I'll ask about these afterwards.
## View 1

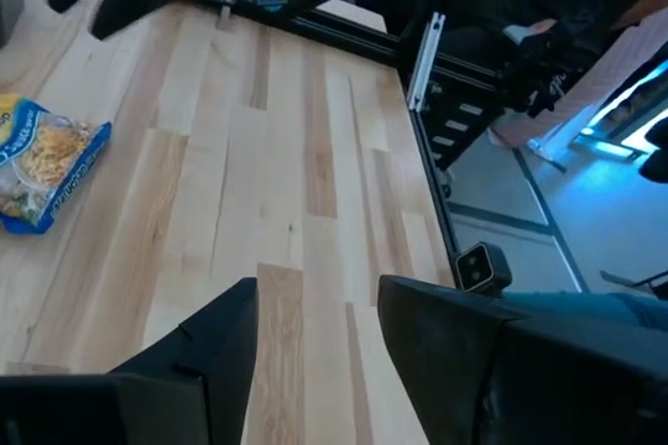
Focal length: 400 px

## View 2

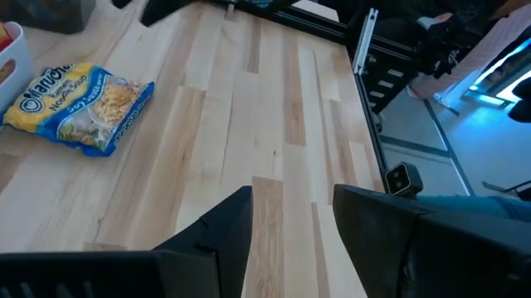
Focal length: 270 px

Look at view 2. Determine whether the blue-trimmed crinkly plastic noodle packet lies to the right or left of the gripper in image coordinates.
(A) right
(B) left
(B) left

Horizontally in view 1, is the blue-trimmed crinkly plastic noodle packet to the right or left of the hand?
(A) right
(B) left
(B) left

